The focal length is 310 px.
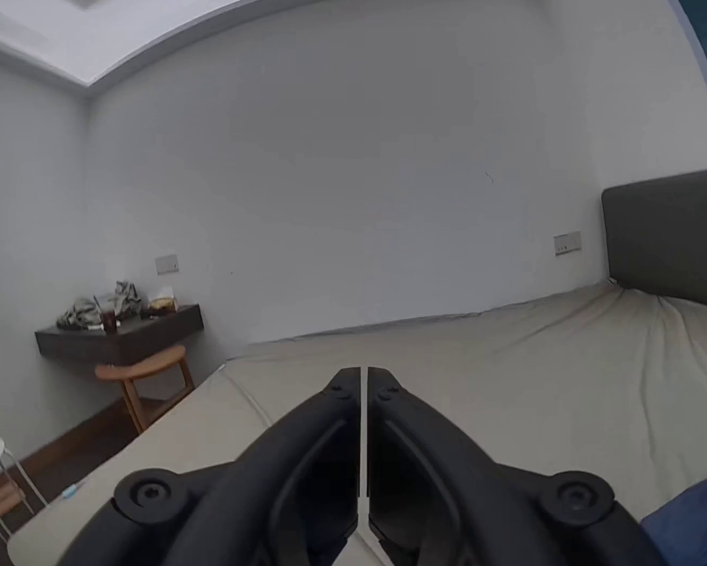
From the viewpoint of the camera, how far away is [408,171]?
1374mm

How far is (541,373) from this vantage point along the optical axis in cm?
76.4

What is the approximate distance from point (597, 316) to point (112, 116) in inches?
119.34

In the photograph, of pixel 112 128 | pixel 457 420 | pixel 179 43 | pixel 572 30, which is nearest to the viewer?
pixel 457 420

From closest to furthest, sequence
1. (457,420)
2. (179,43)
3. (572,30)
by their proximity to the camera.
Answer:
(457,420) < (572,30) < (179,43)

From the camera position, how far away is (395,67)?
1.286m

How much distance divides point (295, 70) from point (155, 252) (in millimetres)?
1328

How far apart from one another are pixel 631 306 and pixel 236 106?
216.4cm

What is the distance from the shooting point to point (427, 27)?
4.002ft

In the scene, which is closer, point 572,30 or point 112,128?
point 572,30

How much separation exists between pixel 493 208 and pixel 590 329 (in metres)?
0.741

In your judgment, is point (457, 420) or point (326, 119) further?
point (326, 119)

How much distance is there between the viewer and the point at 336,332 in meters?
1.535

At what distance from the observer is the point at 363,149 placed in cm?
137.8

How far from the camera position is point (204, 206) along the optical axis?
1.514 metres

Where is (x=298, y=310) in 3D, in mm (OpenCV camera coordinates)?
(-280, 146, 1550)

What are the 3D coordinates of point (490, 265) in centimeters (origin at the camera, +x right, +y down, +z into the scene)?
(67.2, -7.1, 140.8)

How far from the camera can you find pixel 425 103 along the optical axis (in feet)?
4.282

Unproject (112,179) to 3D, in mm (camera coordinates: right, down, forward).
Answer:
(-1640, -627, 1559)

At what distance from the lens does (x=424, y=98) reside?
1.300 meters

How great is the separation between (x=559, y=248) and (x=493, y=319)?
1.805ft

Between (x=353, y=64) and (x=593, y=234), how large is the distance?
159.3 centimetres

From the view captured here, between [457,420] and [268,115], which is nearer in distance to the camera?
[457,420]
